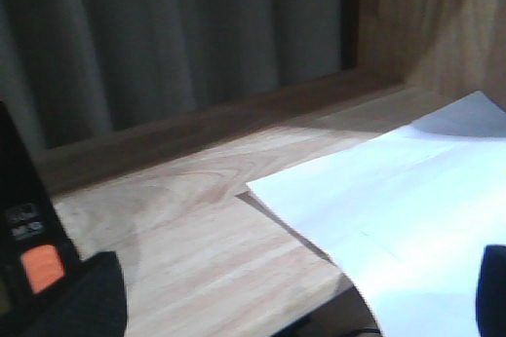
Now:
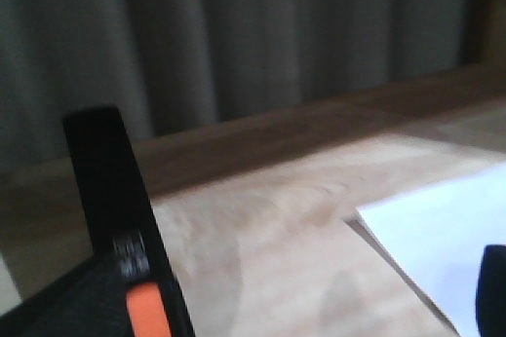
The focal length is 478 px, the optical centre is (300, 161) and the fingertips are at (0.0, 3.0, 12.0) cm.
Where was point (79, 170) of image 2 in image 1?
out of view
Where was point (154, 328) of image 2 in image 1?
[48, 273]
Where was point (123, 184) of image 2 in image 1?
[13, 167]
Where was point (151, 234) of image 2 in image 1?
[43, 206]
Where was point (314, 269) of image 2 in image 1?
[208, 234]
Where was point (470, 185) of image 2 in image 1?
[345, 157]
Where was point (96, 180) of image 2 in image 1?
out of view
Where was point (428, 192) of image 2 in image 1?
[310, 165]
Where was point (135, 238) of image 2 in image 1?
[26, 209]
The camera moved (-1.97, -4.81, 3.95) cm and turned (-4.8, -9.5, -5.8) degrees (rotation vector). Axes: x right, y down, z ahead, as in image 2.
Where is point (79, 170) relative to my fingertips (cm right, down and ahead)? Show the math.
Same point in image 1: out of view, so can't triangulate
Estimated depth ≈ 26.1 cm
Right of the camera ≈ -11.9 cm
Down from the camera ≈ 0.5 cm
Offset = (right, down, depth) - fingertips = (-11.9, 0.5, 26.1) - (0.0, 3.0, 12.0) = (-11.9, -2.5, 14.1) cm
If I closed now, would that point be between the fingertips? no
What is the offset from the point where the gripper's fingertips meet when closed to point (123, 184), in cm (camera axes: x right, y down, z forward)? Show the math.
Same point in image 1: (13, 167)
Lens distortion: small
Corrected for the turn = (13, 167) rotated by (4.8, 9.5, 5.8) degrees = (113, 105)
Parallax in y = 105 - 184 = -79 px
Pixels from centre = 105 - 161 = -56 px
Depth = (focal length · move down - pixels from centre · move ahead) / parallax = (478 · (-4.81) - (-56) · 3.95) / (-79) = (-2299.18 - (-221.2)) / (-79) = -2077.98 / (-79) = 26.3 cm
Right of the camera = (x - centre x) · depth / focal length = (123 - 300) · 26.3 / 478 = -9.7 cm
Down from the camera = (y - centre y) · depth / focal length = (184 - 161) · 26.3 / 478 = 1.3 cm
Offset = (right, down, depth) - fingertips = (-9.7, 1.3, 26.3) - (0.0, 3.0, 12.0) = (-9.7, -1.7, 14.3) cm
If I closed now, would that point be between the fingertips? no
